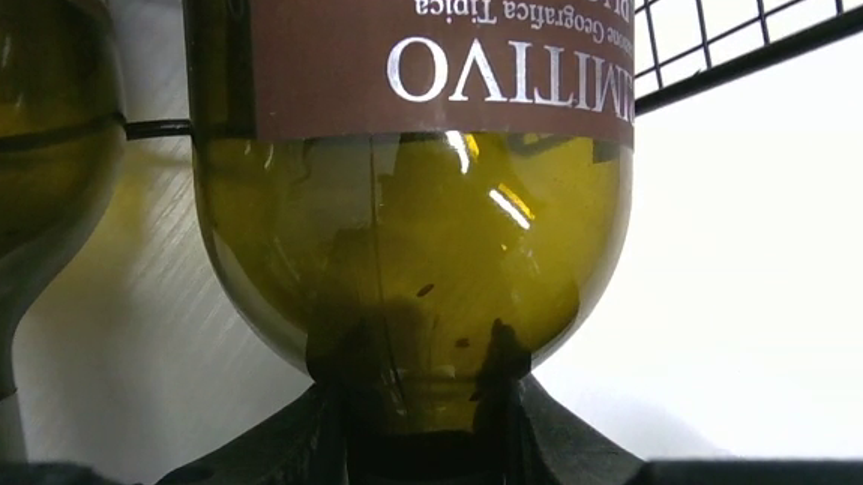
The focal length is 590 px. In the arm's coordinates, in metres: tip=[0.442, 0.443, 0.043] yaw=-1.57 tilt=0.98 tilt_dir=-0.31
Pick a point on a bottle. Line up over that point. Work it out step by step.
Bottle: at (413, 101)
Going straight down, the gripper lands at: (406, 357)
Offset right in the image ≈ -0.027 m
Offset up in the image ≈ 0.042 m
Image right, in the arm's axes = (cos(yaw), sin(yaw)) = (cos(-1.57), sin(-1.57)) = (0.001, -1.000)
Image up, in the arm's axes = (-sin(yaw), cos(yaw)) = (1.000, 0.001)
Move = offset right × image right + offset up × image up = -0.027 × (0.001, -1.000) + 0.042 × (1.000, 0.001) = (0.042, 0.027) m
Goal = tip + move = (0.442, 0.443) + (0.042, 0.027) = (0.484, 0.470) m
Distance to move = √(0.042² + 0.027²) = 0.050 m
Already lined up (within 0.02 m)? 0.050 ≥ 0.02, so no
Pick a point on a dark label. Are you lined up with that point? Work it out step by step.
Dark label: at (396, 26)
Going straight down, the gripper lands at: (406, 357)
Offset right in the image ≈ -0.030 m
Offset up in the image ≈ 0.052 m
Image right, in the arm's axes = (cos(yaw), sin(yaw)) = (cos(-1.57), sin(-1.57)) = (0.001, -1.000)
Image up, in the arm's axes = (-sin(yaw), cos(yaw)) = (1.000, 0.001)
Move = offset right × image right + offset up × image up = -0.030 × (0.001, -1.000) + 0.052 × (1.000, 0.001) = (0.052, 0.030) m
Goal = tip + move = (0.442, 0.443) + (0.052, 0.030) = (0.494, 0.473) m
Distance to move = √(0.052² + 0.030²) = 0.060 m
Lined up (within 0.02 m)? 0.060 ≥ 0.02, so no
